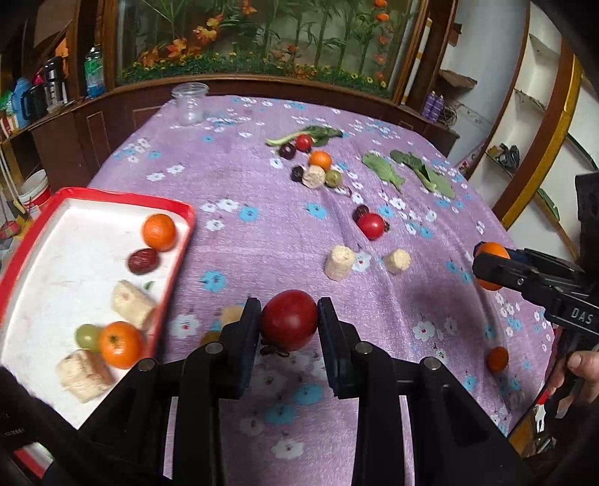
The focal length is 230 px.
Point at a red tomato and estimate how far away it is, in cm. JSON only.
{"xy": [290, 316], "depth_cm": 10.2}
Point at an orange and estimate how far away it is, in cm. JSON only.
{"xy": [159, 231], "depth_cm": 18.6}
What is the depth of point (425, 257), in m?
0.268
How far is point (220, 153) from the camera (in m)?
0.344
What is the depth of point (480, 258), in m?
0.114
